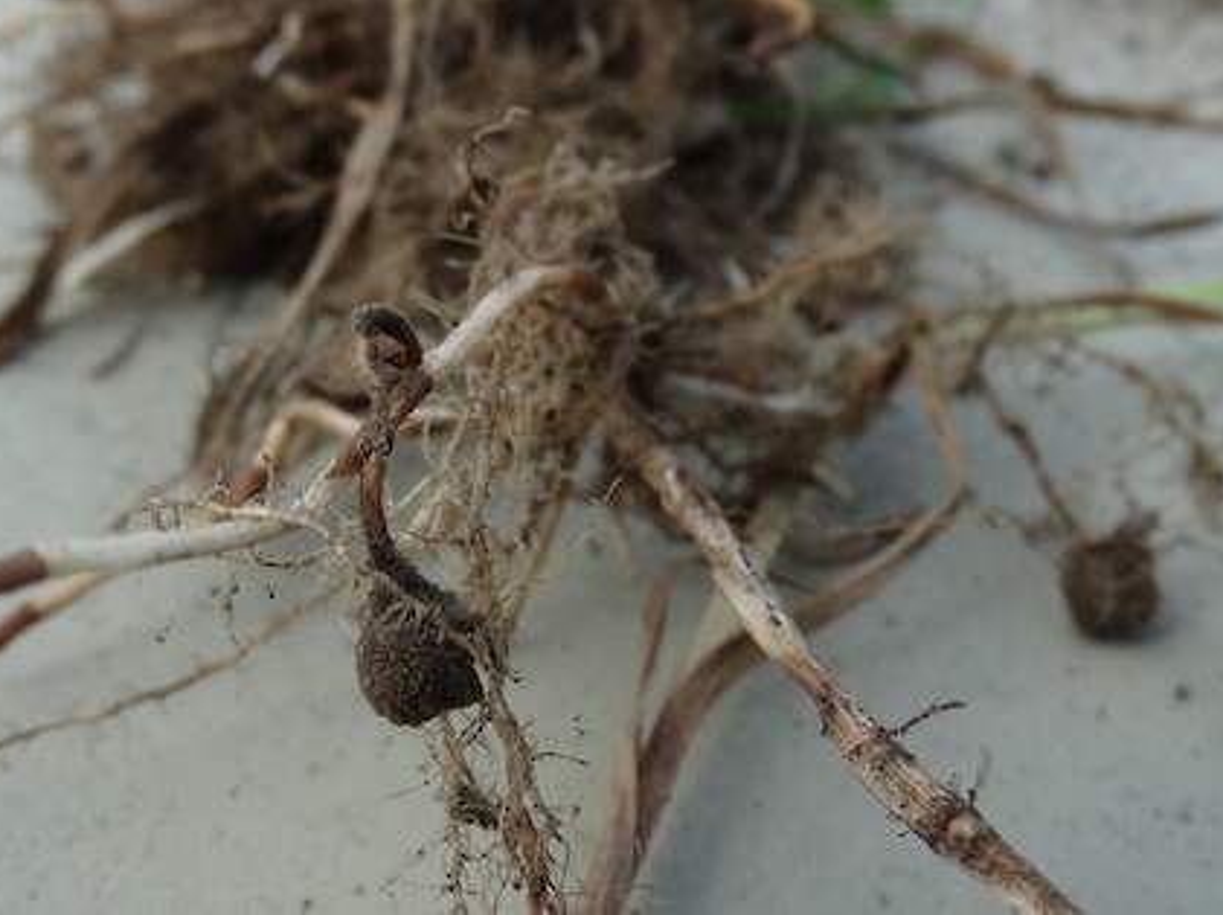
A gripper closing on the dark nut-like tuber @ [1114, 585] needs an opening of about 0.9 cm.
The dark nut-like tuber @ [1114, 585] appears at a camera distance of 22.9 cm.
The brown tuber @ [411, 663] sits 19.0 cm from the camera.
